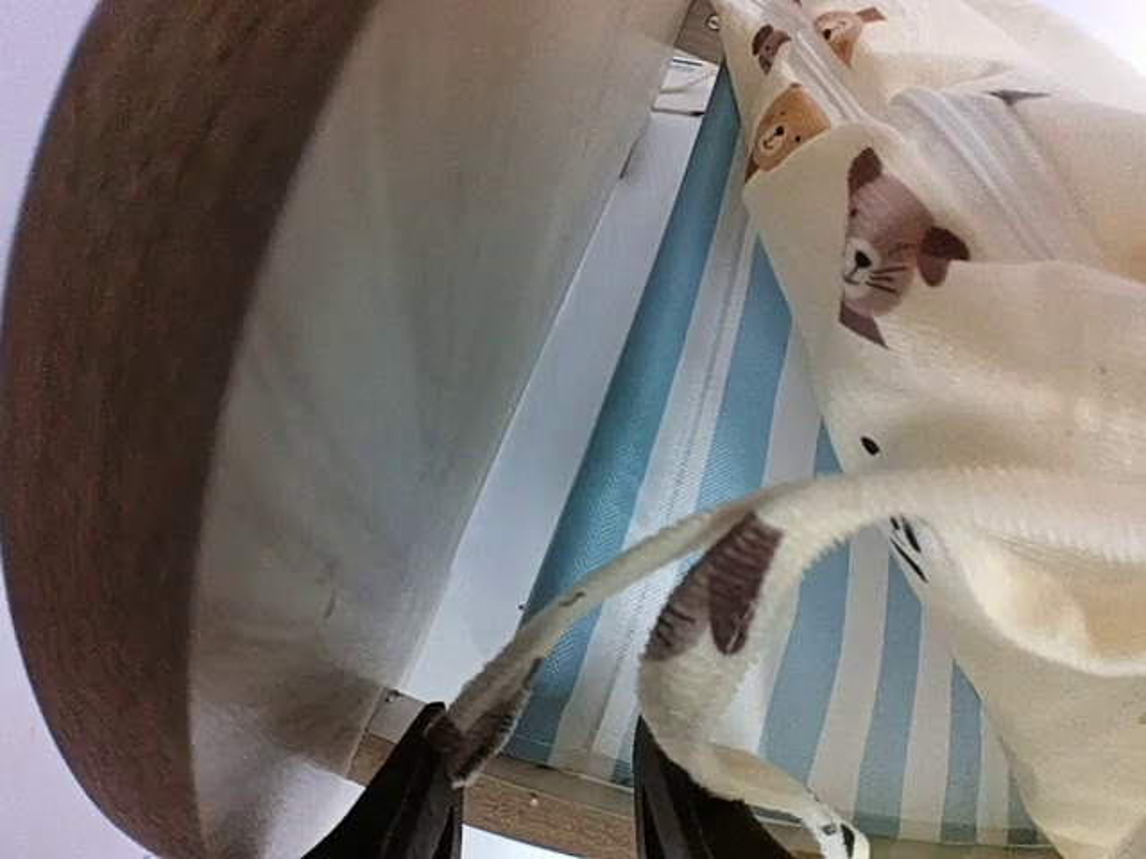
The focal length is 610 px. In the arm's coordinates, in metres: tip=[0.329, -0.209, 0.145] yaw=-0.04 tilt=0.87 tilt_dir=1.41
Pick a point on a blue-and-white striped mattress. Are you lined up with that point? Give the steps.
Blue-and-white striped mattress: at (709, 419)
Where the gripper would land if lowered vertically: (527, 715)
Offset right in the image: about 0.065 m
Offset up in the image: about 0.096 m
Image right, in the arm's axes = (cos(yaw), sin(yaw)) = (cos(-0.04), sin(-0.04)) = (0.999, -0.040)
Image up, in the arm's axes = (-sin(yaw), cos(yaw)) = (0.040, 0.999)
Move = offset right * image right + offset up * image up = 0.065 * (0.999, -0.040) + 0.096 * (0.040, 0.999) = (0.069, 0.093) m
New position = tip + move = (0.329, -0.209) + (0.069, 0.093) = (0.398, -0.116) m
Distance to move = sqrt(0.069^2 + 0.093^2) = 0.116 m
Lined up (within 0.02 m)? 0.116 >= 0.02, so no
